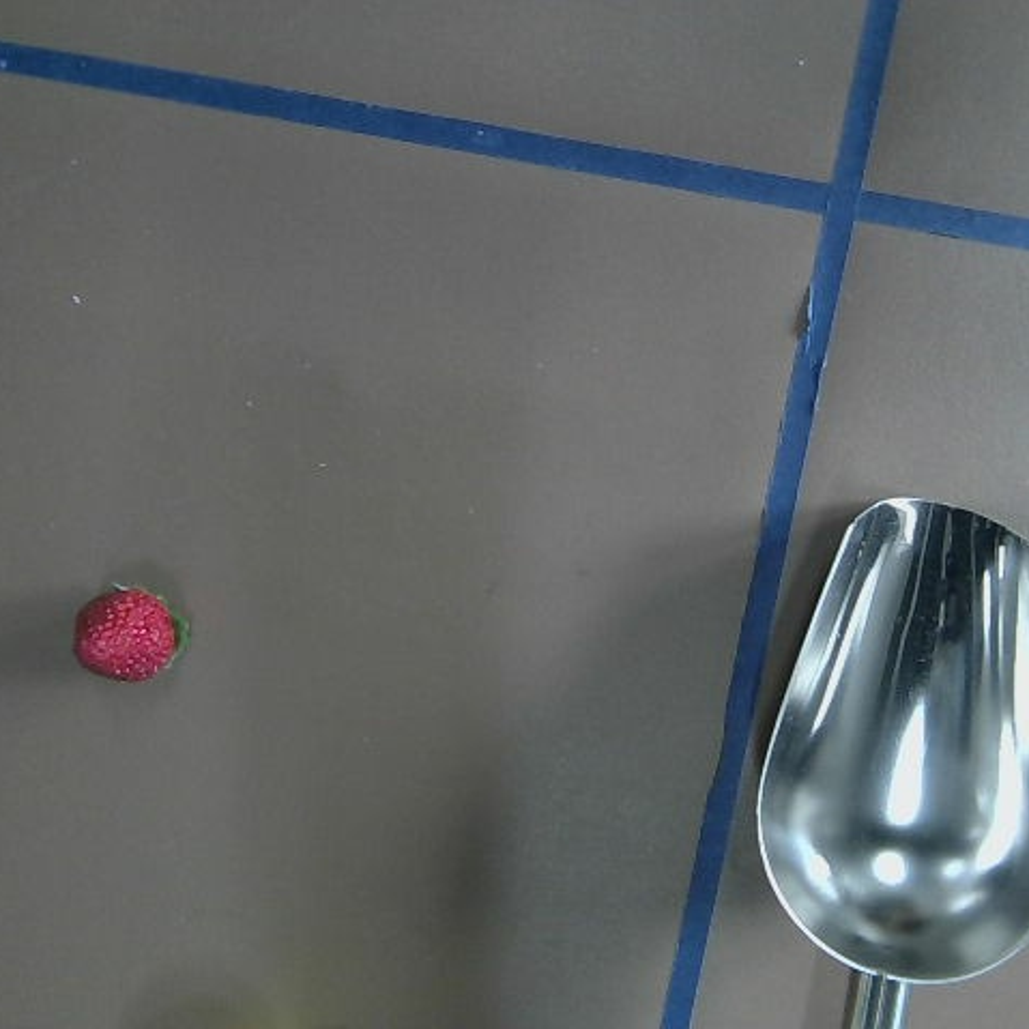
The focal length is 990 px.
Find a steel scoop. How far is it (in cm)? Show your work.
Position in the image: (924, 727)
Edges: (866, 978), (999, 525)
Span in pixels = sqrt((999 - 866)^2 + (978 - 525)^2) = 472 px
Real span ≈ 15.2 cm
Depth = focal length * real span / span in pixels = 990 * 15.2 / 472 = 31.9 cm
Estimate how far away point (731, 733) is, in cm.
34.7
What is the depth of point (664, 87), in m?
0.328
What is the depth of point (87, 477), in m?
0.346
